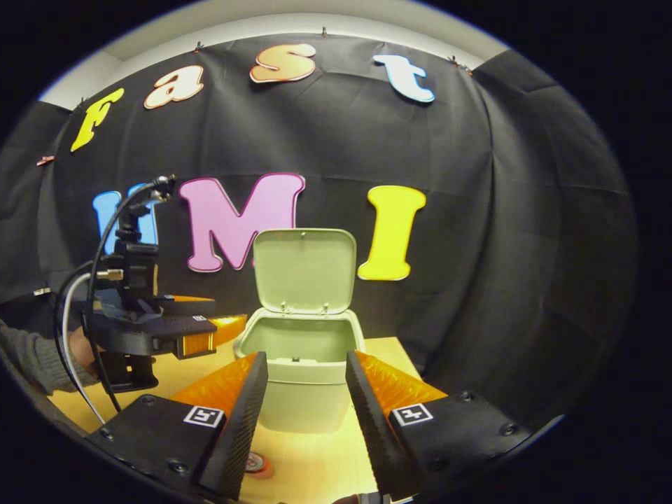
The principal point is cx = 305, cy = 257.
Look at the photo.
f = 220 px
Input: Using the camera axes x right, y down, z forward, what are the x, y, z coordinates of the lid in centimeters?
Output: (0.4, 0.0, 42.4)
